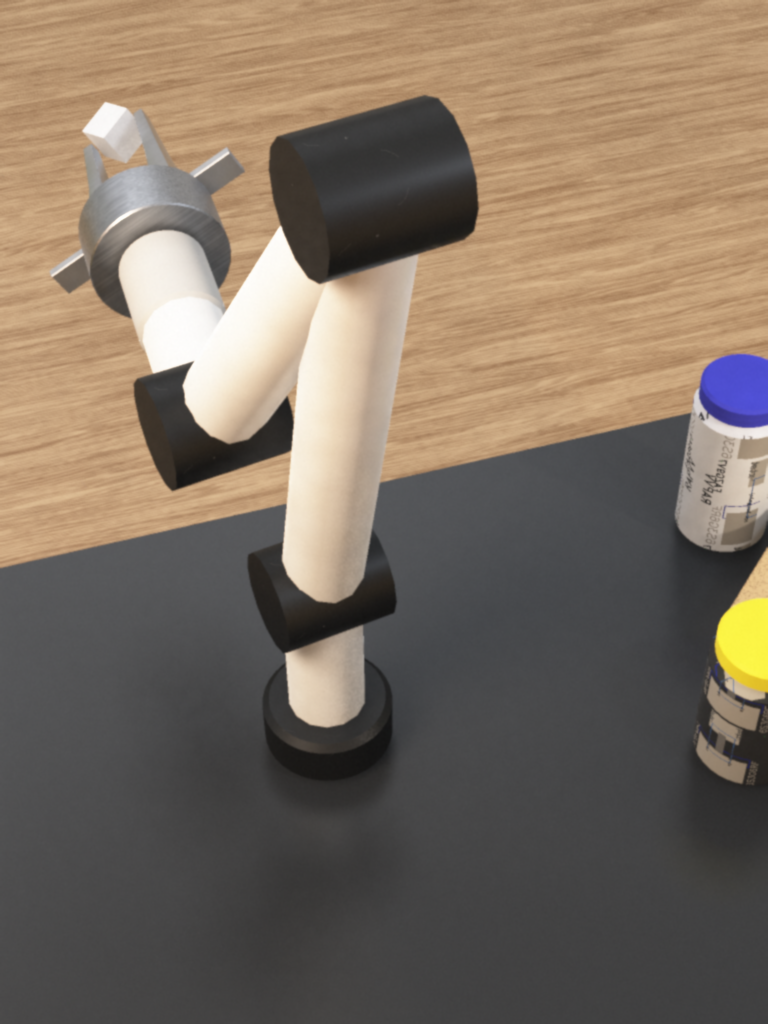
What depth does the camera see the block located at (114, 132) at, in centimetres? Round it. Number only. 106
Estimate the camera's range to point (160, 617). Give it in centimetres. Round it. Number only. 113
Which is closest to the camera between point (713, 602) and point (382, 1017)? point (382, 1017)
